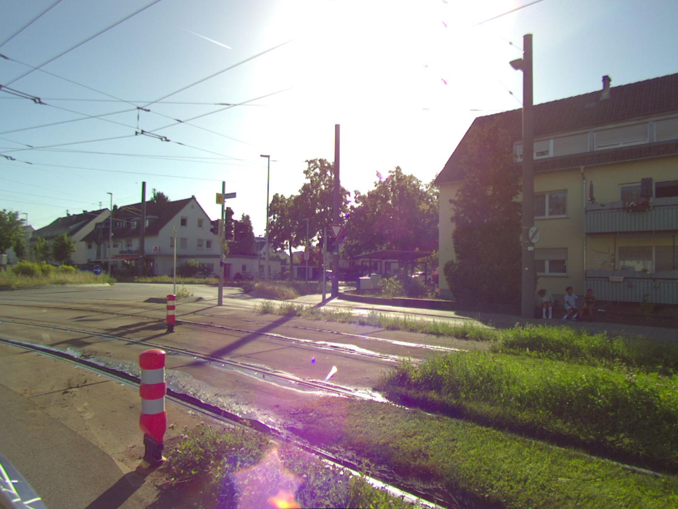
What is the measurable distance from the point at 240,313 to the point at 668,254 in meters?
17.5

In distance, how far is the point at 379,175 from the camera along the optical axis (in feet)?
156

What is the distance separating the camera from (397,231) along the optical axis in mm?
45780

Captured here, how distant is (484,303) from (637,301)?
6.04m

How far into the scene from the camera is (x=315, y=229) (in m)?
46.1

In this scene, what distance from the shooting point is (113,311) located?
13.5 metres

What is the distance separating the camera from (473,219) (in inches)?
710

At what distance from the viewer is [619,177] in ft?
62.0

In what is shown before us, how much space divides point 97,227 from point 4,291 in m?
54.7

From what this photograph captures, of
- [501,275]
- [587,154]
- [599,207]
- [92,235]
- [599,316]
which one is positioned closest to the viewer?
[599,316]

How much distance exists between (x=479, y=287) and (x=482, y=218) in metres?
2.82

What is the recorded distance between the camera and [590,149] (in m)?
19.9

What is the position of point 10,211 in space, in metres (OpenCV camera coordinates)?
(-54.34, -6.90, 69.17)

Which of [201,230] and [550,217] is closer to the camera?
[550,217]

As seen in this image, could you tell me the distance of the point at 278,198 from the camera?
177 feet

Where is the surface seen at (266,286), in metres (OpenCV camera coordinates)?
(-4.03, 1.75, 23.34)

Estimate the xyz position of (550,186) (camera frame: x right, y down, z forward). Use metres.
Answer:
(10.28, -3.23, 20.72)

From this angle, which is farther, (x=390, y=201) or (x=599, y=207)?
(x=390, y=201)

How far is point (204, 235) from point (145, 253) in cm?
788

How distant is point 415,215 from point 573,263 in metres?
27.3

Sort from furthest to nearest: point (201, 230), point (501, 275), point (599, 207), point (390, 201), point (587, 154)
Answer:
point (201, 230), point (390, 201), point (587, 154), point (599, 207), point (501, 275)

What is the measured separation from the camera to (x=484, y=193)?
18037 millimetres
